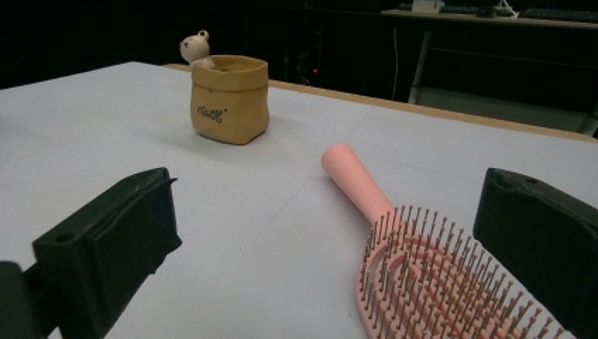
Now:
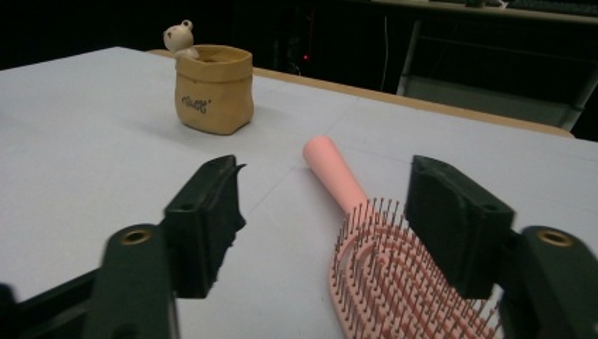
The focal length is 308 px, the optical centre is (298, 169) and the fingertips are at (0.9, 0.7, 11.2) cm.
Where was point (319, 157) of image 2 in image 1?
[339, 166]
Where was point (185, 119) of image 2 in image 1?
[200, 129]
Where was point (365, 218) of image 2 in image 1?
[393, 227]
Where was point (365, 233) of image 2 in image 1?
[394, 243]
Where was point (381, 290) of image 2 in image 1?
[415, 305]
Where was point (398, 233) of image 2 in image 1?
[429, 244]
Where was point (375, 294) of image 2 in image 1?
[409, 310]
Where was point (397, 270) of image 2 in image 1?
[431, 284]
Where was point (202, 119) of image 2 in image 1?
[217, 128]
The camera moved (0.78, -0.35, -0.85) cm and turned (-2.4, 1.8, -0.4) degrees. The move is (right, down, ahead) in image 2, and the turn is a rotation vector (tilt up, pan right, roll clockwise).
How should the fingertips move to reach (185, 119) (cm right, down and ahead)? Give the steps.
Match in image 1: (200, 129)
Lens distortion: small
Without the rotation = (200, 129) rotated by (2.4, -1.8, 0.4) degrees = (189, 115)
Disparity in x = 189 - 185 = 4 px, too small to triangulate
Depth ~ 32.9 cm
Right of the camera = (x - centre x) * depth / focal length = (185 - 298) * 32.9 / 308 = -12.1 cm
Down from the camera = (y - centre y) * depth / focal length = (119 - 169) * 32.9 / 308 = -5.3 cm
From the fingertips = (right, down, depth) - fingertips = (-12.1, -5.3, 32.9) - (0.9, 0.7, 11.2) = (-13.0, -6.0, 21.7) cm
Between the fingers? no
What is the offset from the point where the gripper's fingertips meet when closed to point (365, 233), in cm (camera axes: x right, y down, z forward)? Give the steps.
Match in image 1: (394, 243)
Lens distortion: small
Without the rotation = (394, 243) rotated by (2.4, -1.8, 0.4) degrees = (382, 229)
Disparity in x = 382 - 365 = 17 px
Pixels from centre = 382 - 298 = 84 px
Depth = (focal length * move right - pixels from centre * move ahead) / disparity = (308 * 0.78 - 84 * (-0.85)) / 17 = (240.24 - (-71.4)) / 17 = 311.64 / 17 = 18.3 cm
Right of the camera = (x - centre x) * depth / focal length = (365 - 298) * 18.3 / 308 = 4.0 cm
Down from the camera = (y - centre y) * depth / focal length = (233 - 169) * 18.3 / 308 = 3.8 cm
From the fingertips = (right, down, depth) - fingertips = (4.0, 3.8, 18.3) - (0.9, 0.7, 11.2) = (3.1, 3.1, 7.1) cm
Between the fingers? no
